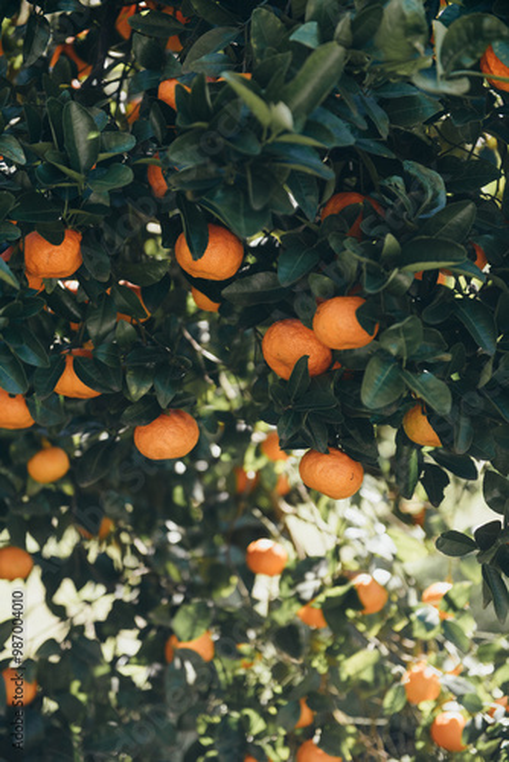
**Question:** Estimate depth: the orange fruit at <294, 348>. Use a full sentence.
**Answer:** The orange fruit at <294, 348> lies at roughly 109 cm from the camera.

**Question:** How wide is the orange fruit at <294, 348> from the gripper's point of view? Use a full sentence.
**Answer:** For the orange fruit at <294, 348>, the width is 7 cm.

**Question:** How far does the camera sit from the green leaf at <314, 80>? Use a full sentence.
**Answer:** From where the picture was taken, the green leaf at <314, 80> is about 86 cm away.

**Question:** Width of the green leaf at <314, 80> please. Use a full sentence.
**Answer:** For the green leaf at <314, 80>, the width is 3 cm.

